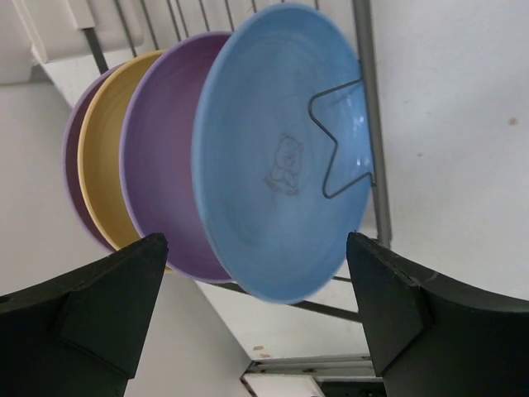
Moving sideways, through which edge could the lavender plate at (154, 145) leave the frame only after the longer trip: right or left? Answer: right
Which side, right or left, should the arm veer to deliberately nudge the lavender plate at (154, 145)? Answer: left
